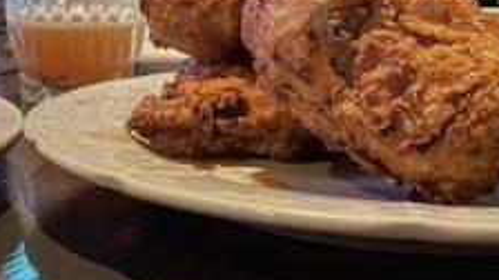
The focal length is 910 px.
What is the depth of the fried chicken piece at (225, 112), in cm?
28.4
